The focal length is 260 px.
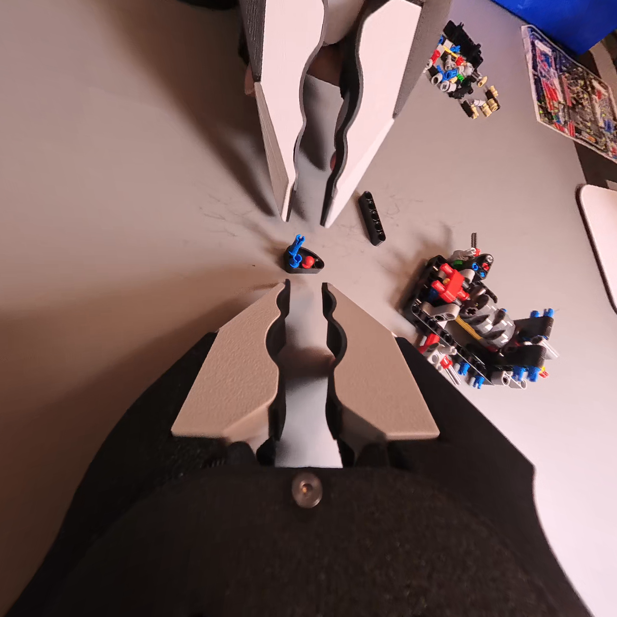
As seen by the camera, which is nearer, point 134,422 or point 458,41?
point 134,422

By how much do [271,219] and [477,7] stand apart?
419 mm

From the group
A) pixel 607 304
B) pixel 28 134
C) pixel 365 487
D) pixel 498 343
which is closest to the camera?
pixel 365 487

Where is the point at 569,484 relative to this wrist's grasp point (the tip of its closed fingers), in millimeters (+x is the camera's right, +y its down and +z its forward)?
(199, 149, 45)

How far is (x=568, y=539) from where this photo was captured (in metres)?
0.185

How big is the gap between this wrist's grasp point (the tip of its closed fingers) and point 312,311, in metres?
0.018

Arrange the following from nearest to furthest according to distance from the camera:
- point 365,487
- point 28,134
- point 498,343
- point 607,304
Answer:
point 365,487 → point 28,134 → point 498,343 → point 607,304

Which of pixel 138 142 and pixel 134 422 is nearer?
pixel 134 422

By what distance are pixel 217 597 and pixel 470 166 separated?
31.9 cm

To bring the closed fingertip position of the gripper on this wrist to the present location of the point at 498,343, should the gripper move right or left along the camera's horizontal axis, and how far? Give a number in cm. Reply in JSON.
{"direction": "right", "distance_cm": 12.6}

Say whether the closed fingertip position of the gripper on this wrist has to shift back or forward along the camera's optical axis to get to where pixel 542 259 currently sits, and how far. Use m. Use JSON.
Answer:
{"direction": "forward", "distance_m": 0.097}

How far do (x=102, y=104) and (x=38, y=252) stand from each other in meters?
0.093

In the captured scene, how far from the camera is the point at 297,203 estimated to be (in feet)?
0.572

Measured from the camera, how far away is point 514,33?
1.104 feet

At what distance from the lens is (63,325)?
11.9 cm

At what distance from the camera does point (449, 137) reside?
0.245m

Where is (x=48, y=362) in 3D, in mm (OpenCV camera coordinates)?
(-114, 24, 114)

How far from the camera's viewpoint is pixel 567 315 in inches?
9.57

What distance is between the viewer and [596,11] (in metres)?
0.339

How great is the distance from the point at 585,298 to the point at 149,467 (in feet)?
1.230

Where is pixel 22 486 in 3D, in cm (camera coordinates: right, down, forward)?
(-11.3, 7.1, 10.3)

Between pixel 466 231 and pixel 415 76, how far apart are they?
13.7cm

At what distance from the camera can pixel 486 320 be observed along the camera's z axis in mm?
166

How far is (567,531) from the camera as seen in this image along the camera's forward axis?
0.187 metres

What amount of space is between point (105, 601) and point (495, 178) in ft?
1.139

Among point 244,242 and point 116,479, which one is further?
point 244,242

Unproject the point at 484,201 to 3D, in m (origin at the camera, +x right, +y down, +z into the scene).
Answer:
(0.163, -0.099, 0.240)
